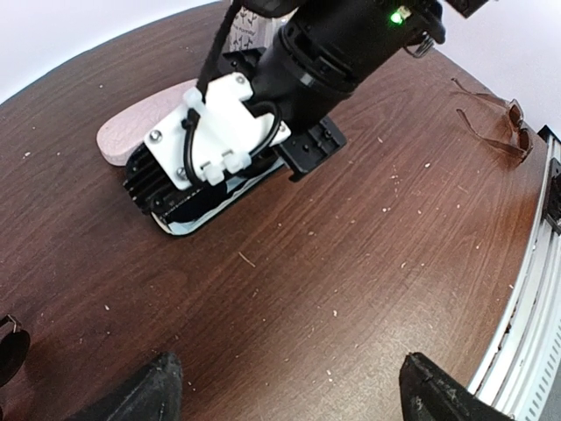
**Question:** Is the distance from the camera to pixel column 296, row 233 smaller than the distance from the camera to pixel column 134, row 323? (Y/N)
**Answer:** N

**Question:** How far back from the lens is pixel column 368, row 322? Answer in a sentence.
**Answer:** By my estimate, pixel column 368, row 322 is 24.0 cm from the camera.

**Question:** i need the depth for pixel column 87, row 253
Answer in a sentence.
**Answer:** Seen from the camera, pixel column 87, row 253 lies at a depth of 22.8 cm.

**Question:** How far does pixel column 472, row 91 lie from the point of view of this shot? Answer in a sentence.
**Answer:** Measured from the camera, pixel column 472, row 91 is 46.5 cm away.

